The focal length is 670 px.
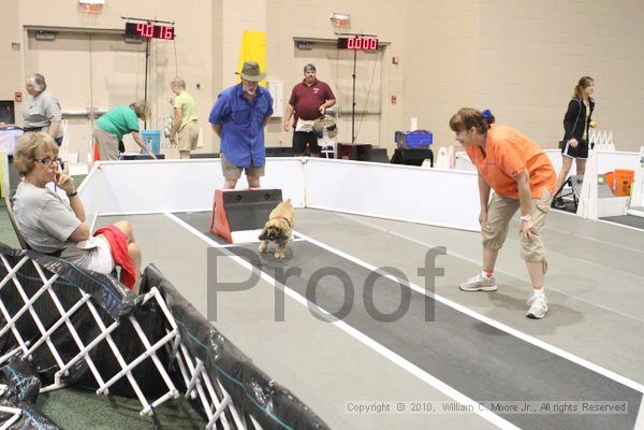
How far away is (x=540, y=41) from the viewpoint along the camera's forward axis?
43.0ft

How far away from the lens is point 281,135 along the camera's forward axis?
13086mm

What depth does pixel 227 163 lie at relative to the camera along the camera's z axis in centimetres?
684

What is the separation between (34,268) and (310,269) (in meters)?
2.51

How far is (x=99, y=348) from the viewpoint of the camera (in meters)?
3.24

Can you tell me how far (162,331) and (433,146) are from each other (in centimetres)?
1100

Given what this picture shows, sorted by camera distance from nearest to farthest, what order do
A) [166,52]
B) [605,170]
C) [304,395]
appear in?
[304,395] → [605,170] → [166,52]

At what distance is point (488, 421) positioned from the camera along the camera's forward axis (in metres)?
3.11

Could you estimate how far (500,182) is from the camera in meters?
4.49

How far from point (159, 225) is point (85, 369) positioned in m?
3.93

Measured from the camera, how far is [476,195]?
7129 millimetres

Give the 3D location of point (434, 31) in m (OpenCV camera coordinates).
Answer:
(2.21, -3.61, 13.30)

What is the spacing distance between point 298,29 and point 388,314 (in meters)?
9.51

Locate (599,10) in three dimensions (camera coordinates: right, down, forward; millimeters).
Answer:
(5637, -4154, 13688)

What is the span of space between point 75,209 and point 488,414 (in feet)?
8.40

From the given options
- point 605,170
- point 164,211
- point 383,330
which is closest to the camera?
point 383,330

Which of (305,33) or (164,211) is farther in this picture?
(305,33)

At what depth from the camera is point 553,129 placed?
1361 centimetres

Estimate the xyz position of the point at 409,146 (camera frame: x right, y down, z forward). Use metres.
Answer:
(1.49, -1.16, 11.51)

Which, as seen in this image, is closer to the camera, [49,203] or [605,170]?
[49,203]

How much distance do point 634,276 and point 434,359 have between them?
2802 mm

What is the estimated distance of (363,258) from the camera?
5.95 meters

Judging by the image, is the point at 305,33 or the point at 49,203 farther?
the point at 305,33
